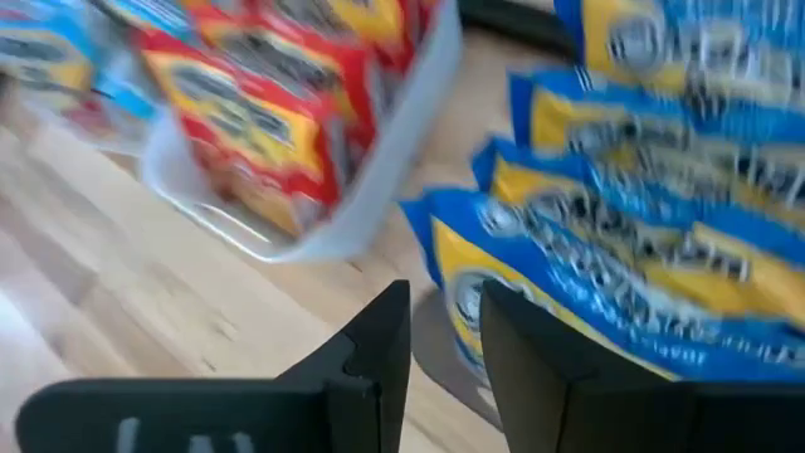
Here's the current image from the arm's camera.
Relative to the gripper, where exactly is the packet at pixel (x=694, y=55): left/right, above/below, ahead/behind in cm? right: 9.0, then up: 6.2, then forward: 5.7
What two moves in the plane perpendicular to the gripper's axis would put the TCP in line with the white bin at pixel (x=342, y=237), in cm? left: 4.9, then down: 3.4
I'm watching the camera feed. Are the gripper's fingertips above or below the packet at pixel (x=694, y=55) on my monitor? below
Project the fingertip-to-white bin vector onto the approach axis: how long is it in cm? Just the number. 12.8
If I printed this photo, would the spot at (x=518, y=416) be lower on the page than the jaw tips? yes
